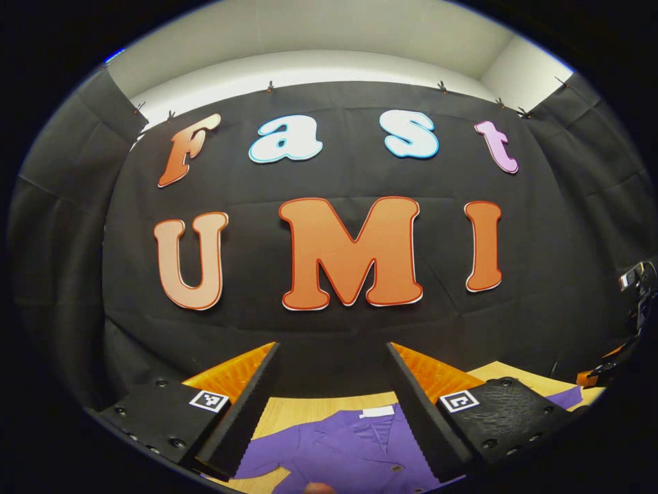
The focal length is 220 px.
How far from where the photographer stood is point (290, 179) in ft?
1.926

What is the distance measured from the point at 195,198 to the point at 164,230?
16.3cm

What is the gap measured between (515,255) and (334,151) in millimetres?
731

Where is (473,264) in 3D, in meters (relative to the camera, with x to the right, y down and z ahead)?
(0.437, 0.058, 0.556)

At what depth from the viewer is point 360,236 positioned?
0.557m

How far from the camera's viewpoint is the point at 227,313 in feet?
1.829

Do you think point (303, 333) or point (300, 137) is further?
point (300, 137)

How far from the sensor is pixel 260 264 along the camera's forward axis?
561 millimetres

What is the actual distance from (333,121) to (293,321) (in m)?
0.724

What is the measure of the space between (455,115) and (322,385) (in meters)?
1.202

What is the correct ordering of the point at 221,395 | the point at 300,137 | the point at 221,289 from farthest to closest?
the point at 300,137 > the point at 221,289 > the point at 221,395

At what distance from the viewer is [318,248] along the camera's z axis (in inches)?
21.93

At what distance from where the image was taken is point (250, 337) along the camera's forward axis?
55.9cm

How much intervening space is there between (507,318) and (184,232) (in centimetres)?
114.9

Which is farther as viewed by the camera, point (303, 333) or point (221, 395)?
point (303, 333)

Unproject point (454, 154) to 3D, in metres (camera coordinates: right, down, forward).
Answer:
(0.410, -0.348, 0.578)

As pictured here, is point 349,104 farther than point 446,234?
Yes

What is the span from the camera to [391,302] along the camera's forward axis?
0.555 m

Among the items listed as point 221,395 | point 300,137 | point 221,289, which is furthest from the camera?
point 300,137

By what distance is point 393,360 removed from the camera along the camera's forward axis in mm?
124

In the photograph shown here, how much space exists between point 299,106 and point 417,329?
953mm

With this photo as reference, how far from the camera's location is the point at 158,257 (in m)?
0.566

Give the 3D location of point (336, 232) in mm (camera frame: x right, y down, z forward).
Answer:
(18, -43, 558)
